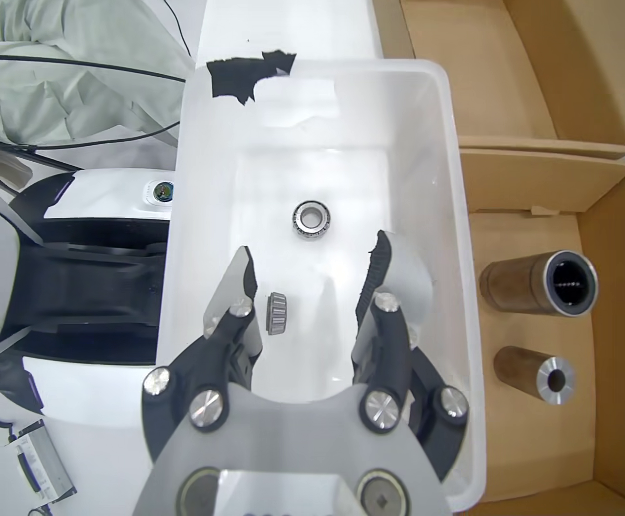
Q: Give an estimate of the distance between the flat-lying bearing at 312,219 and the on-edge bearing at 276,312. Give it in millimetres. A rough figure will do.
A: 97mm
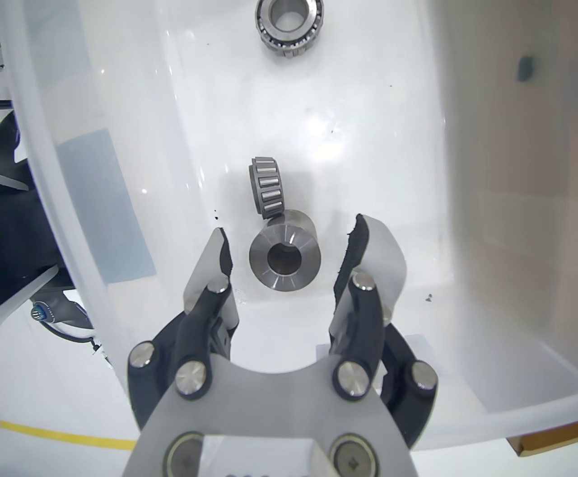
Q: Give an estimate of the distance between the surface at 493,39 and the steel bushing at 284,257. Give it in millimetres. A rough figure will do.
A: 144mm
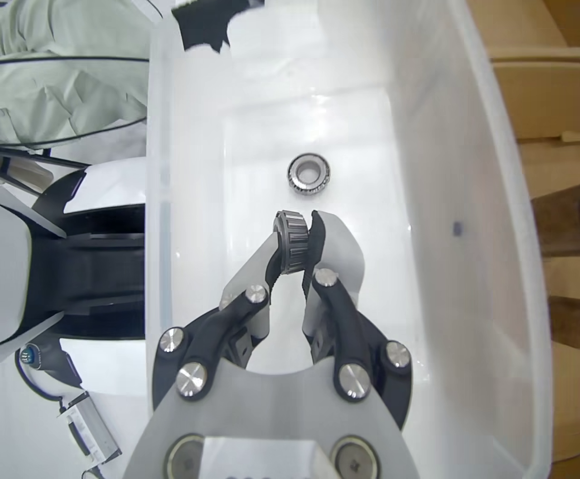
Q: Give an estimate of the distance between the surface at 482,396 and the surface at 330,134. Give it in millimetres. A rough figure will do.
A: 225mm
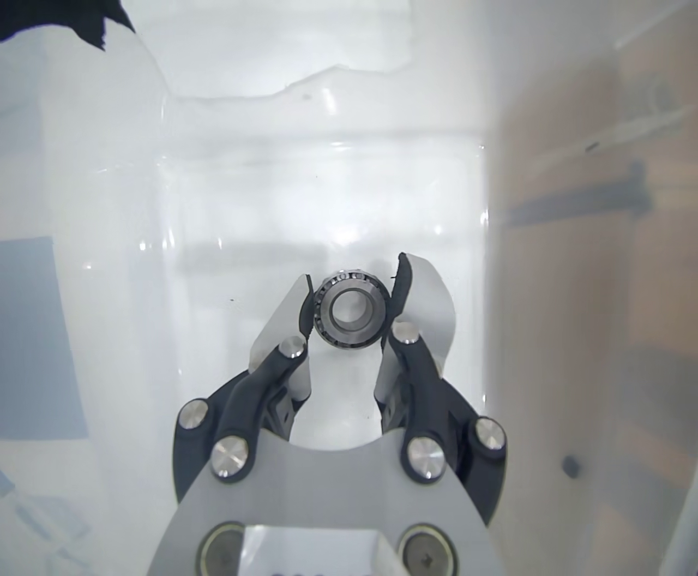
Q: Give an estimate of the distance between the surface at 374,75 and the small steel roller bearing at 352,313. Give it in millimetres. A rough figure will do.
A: 119mm
